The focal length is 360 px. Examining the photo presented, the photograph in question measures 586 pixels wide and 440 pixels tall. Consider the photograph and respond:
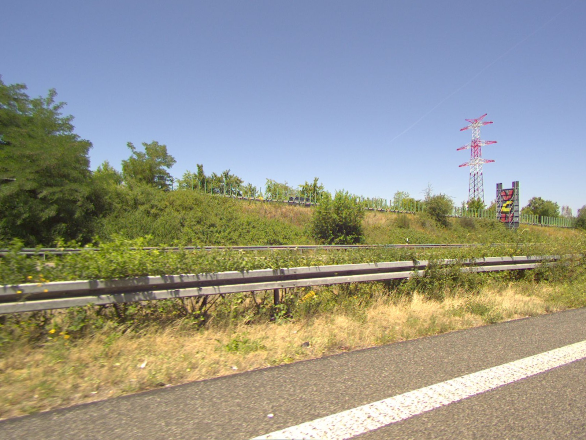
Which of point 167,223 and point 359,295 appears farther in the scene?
point 167,223

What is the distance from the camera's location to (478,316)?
5.94 metres

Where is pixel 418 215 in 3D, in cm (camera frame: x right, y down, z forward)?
(1505, -58, 4385)

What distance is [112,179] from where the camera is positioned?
26.1 metres

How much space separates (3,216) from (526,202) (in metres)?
83.1

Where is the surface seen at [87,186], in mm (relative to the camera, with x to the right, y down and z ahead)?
(-13712, -2178, 23630)

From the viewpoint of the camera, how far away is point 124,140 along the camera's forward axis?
104ft

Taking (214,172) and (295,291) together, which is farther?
(214,172)

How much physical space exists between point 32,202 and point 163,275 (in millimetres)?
20806

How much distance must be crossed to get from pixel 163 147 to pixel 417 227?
28.9m

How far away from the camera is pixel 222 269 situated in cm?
519

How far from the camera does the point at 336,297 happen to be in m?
6.48

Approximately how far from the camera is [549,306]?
698 cm

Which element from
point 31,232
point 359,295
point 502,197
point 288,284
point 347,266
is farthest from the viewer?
point 502,197

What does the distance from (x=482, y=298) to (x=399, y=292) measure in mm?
1686

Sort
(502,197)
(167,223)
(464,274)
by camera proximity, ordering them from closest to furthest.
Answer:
1. (464,274)
2. (167,223)
3. (502,197)

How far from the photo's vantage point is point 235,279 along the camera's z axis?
526cm

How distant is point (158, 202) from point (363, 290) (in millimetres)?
25040

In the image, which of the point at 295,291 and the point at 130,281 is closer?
the point at 130,281

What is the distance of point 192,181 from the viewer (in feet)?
143

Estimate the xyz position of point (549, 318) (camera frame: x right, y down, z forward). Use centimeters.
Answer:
(427, 158, 613)

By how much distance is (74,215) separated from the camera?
21.6 metres

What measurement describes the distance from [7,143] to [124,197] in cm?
854
